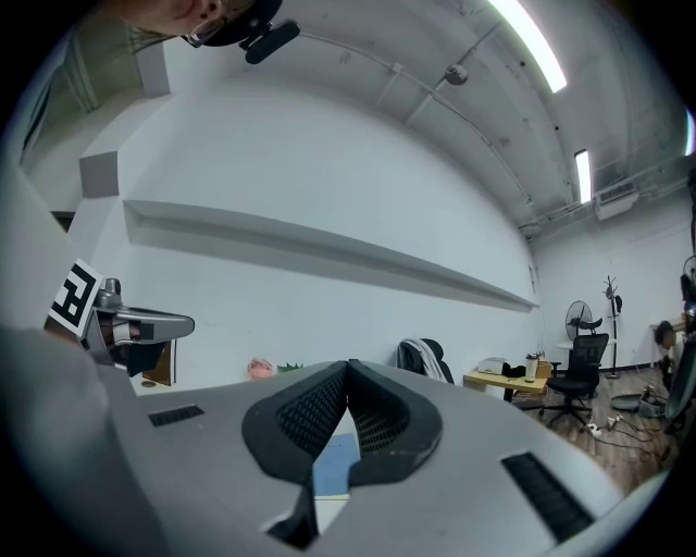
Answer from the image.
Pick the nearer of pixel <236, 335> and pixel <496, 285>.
Pixel <236, 335>
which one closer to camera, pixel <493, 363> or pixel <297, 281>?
Pixel <297, 281>
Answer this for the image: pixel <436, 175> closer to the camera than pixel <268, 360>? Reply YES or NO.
NO
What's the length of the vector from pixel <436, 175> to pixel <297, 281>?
Approximately 140.3 centimeters
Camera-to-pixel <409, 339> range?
Approximately 76.9 centimeters
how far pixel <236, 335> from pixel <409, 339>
Approximately 78.8 centimeters
